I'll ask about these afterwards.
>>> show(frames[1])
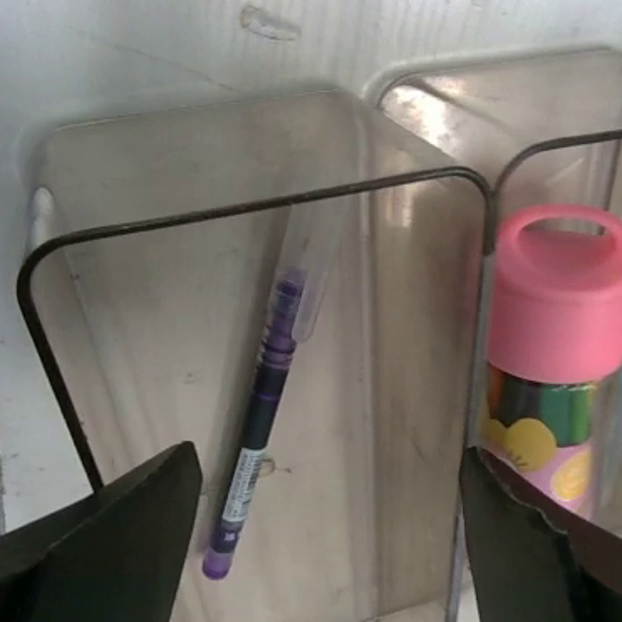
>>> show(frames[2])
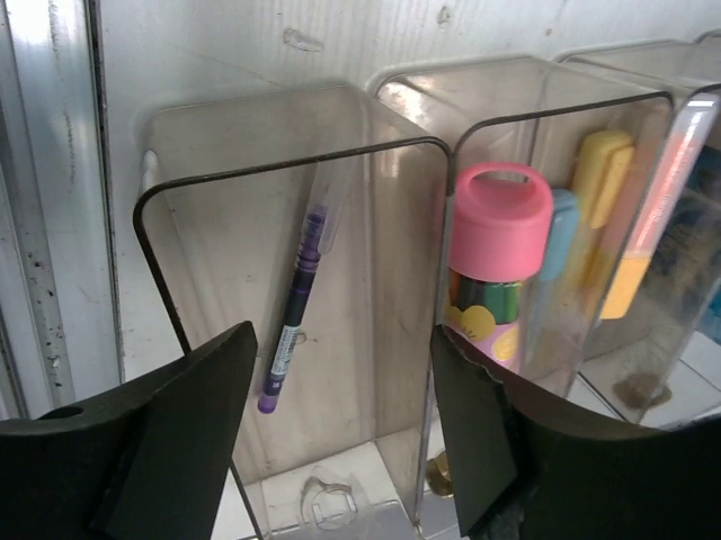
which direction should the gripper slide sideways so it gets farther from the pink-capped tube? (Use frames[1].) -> left
